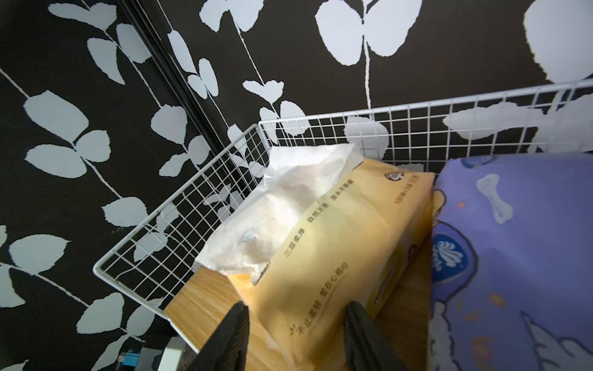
[request] How far away does the pale yellow pack seen at (337, 240) sit from the point where this was shot?
Options: 2.6 in | 4.1 in | 6.4 in
[reply] 4.1 in
[request] How far is the lavender pack seen at (513, 240) from the end of the gripper fingers?
Options: 5.6 in | 3.8 in
[reply] 3.8 in
[request] Before grasping the pale yellow pack seen at (337, 240), does the gripper need to go left?
Options: No | Yes
[reply] No
[request] As the gripper's camera sees it, which way, up or down, to aim at the pale yellow pack seen at (337, 240)?
Options: down | up
[reply] up
